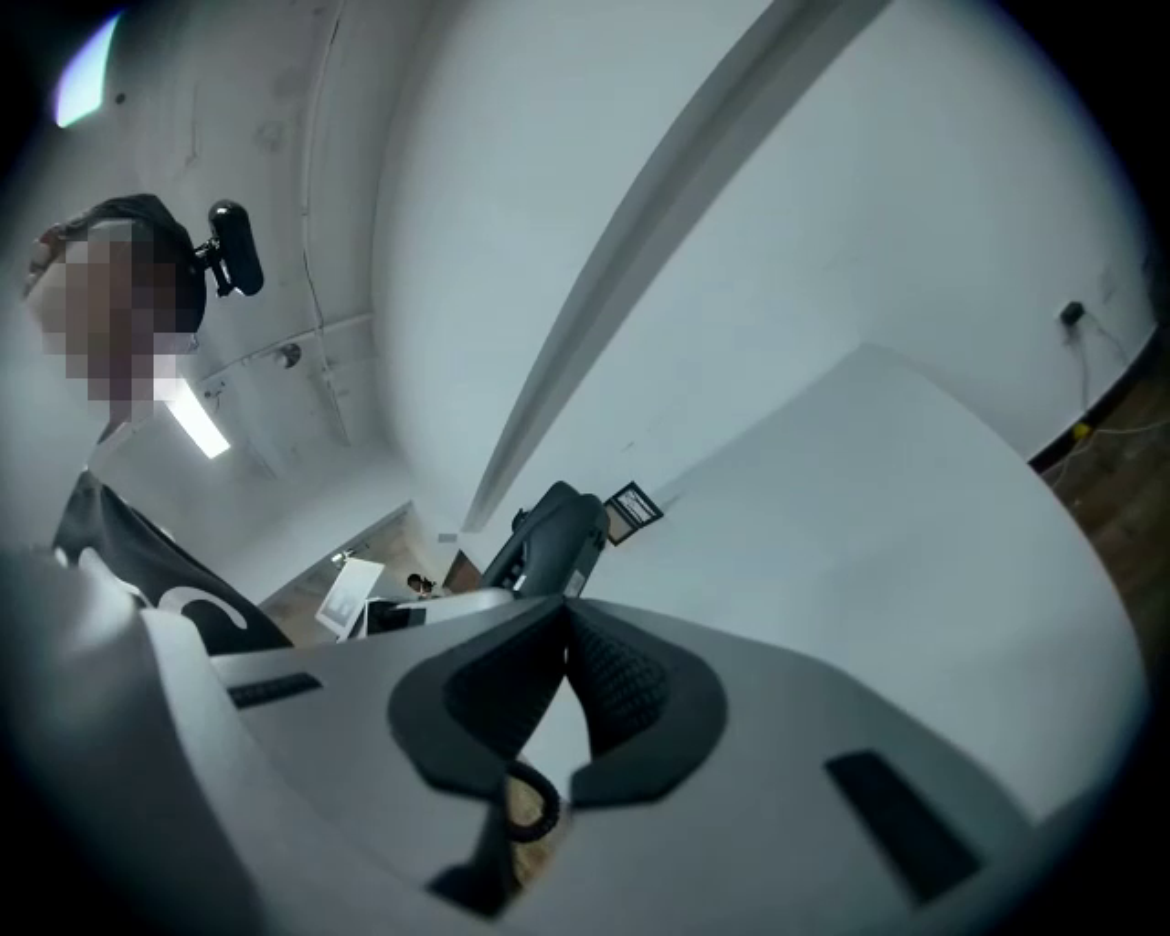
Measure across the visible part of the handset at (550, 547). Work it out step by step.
Physical span ~ 6.5 cm
Opposite edges: (514, 528), (591, 570)
Span in pixels = sqrt((591 - 514)**2 + (570 - 528)**2) = 88 px
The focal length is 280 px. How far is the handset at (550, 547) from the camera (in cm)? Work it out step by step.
Distance = focal length * physical span / span in pixels = 280 * 6.5 / 88 = 20.7 cm
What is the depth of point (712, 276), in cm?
62.6
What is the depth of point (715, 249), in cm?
57.8
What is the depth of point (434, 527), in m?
2.558
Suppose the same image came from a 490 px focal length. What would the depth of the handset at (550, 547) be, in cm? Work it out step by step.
Distance = focal length * physical span / span in pixels = 490 * 6.5 / 88 = 36.2 cm
